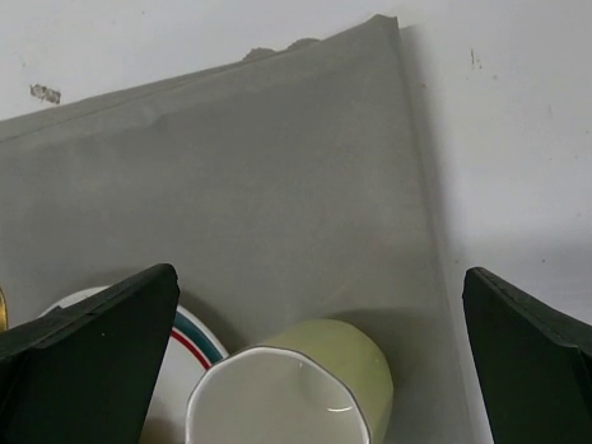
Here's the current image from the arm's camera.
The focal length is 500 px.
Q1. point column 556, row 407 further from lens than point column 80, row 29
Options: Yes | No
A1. No

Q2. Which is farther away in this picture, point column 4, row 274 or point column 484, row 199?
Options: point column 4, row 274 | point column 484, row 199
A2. point column 4, row 274

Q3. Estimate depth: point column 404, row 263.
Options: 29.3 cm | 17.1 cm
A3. 29.3 cm

